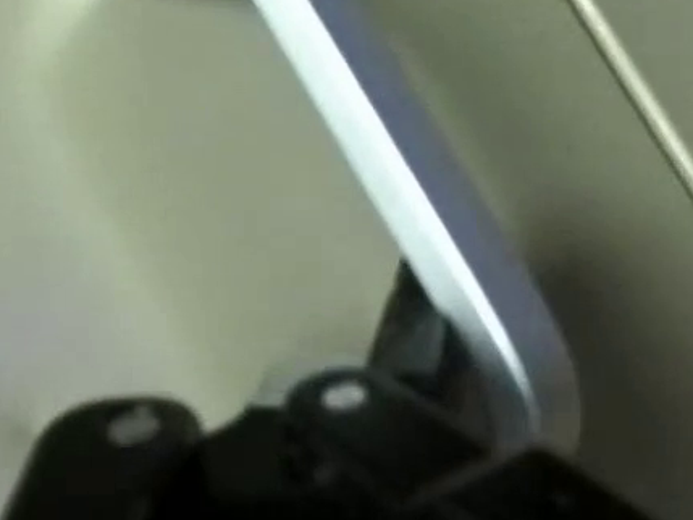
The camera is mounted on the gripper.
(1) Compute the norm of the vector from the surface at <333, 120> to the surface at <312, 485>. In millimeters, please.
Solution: 46 mm
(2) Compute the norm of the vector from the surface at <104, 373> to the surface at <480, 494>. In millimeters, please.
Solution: 61 mm
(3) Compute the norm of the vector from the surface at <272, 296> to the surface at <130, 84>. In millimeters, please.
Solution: 34 mm
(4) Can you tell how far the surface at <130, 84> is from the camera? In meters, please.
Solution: 0.162 m
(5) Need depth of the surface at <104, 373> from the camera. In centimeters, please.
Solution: 14.1 cm
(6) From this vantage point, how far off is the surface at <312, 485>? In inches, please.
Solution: 4.5 in
